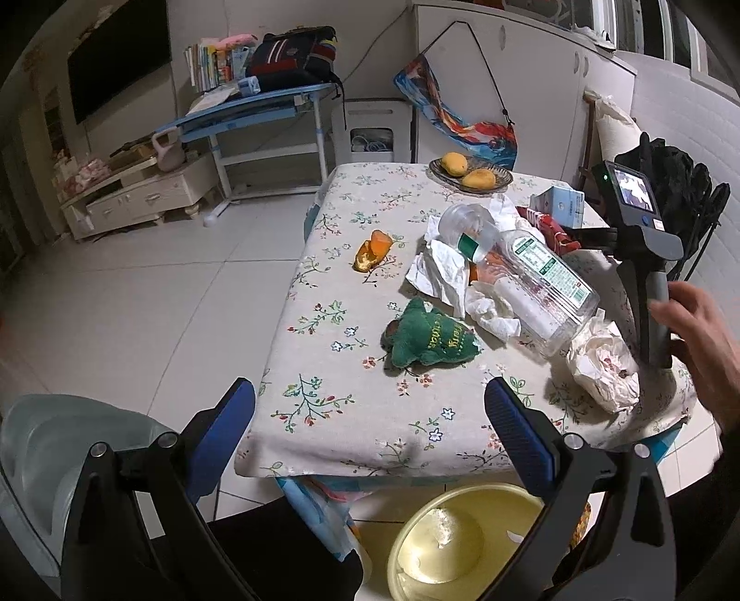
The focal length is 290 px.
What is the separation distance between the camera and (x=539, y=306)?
0.192 metres

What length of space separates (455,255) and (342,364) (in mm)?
135

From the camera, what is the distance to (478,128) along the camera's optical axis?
1006mm

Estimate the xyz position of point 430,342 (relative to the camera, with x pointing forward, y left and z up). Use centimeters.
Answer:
(19.6, -4.4, -3.0)

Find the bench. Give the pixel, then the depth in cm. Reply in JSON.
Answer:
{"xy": [324, 407], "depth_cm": 18.7}

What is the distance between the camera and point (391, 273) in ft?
0.941

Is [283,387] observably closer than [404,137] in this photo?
Yes

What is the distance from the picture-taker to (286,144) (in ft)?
4.268

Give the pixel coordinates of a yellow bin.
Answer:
(416, 546)

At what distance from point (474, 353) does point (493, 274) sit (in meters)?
0.069

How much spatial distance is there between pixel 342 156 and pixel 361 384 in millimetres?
1260

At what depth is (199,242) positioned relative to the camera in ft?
3.805

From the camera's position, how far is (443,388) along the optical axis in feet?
0.638

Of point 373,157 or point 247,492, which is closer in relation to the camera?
point 247,492

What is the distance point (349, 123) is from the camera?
42.90 inches

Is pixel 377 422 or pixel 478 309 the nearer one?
pixel 377 422

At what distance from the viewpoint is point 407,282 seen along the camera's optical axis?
0.277 meters

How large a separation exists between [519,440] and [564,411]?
0.141 meters

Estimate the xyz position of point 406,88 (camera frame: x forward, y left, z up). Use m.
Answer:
(0.927, -0.157, 0.867)
